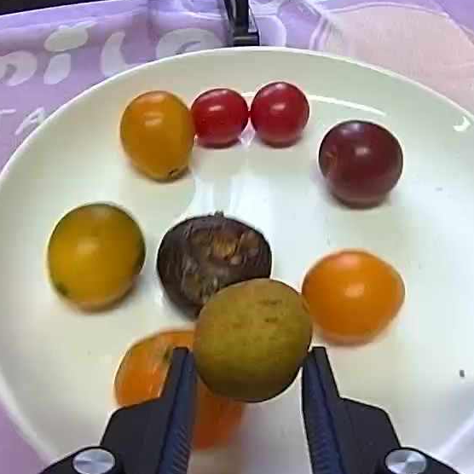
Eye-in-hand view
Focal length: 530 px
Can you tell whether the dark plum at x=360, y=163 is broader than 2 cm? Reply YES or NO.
YES.

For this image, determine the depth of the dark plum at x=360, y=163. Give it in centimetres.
23.1

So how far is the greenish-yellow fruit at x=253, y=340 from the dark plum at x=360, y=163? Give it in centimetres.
14.1

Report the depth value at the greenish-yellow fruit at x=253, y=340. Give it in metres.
0.111

